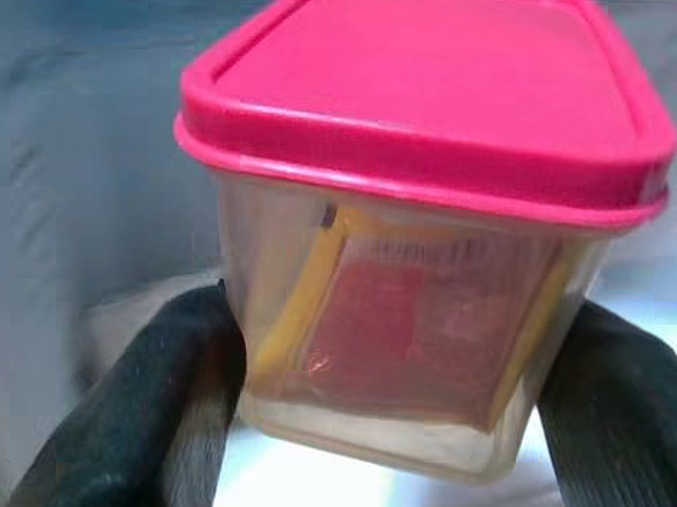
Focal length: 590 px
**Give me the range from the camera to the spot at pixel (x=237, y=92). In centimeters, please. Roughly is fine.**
Roughly 7 cm.

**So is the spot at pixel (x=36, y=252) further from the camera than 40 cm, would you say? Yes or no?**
No.

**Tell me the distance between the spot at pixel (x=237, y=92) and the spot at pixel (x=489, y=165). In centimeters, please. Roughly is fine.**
Roughly 3 cm.

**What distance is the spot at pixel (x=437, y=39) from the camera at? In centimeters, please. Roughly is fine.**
Roughly 10 cm.

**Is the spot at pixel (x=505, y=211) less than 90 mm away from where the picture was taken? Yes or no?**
Yes.

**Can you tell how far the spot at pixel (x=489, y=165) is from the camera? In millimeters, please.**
Roughly 65 mm.

